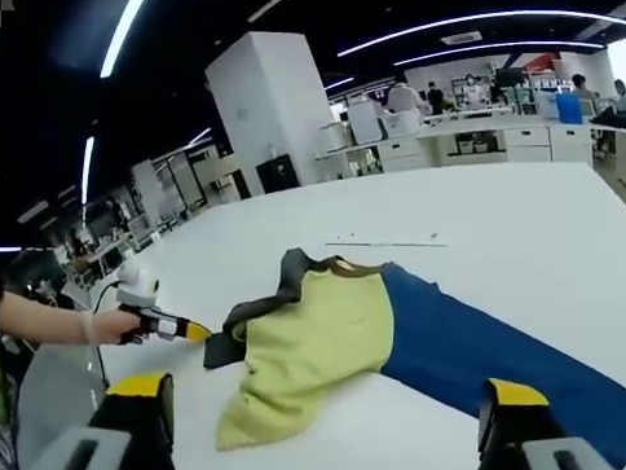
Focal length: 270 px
The point at (x=91, y=233) and the blue template seen at (x=501, y=363) are 592.4 centimetres apart.
As far as I can tell, the blue template seen at (x=501, y=363) is 20.9 centimetres from the camera.
As far as I can tell, the point at (x=136, y=398) is 7.0 centimetres from the camera.
The segment joining the point at (x=291, y=367) and the point at (x=294, y=187) has a length of 278.6 centimetres.
The camera sees the point at (x=291, y=413) at a depth of 23.3 centimetres.
Ranking the point at (x=291, y=367) and the point at (x=424, y=137) by depth, the farther comes out as the point at (x=424, y=137).
The depth of the point at (x=294, y=187) is 296.5 centimetres.
A string stretched from the point at (x=136, y=398) to the point at (x=291, y=413) would measure 20.9 centimetres.
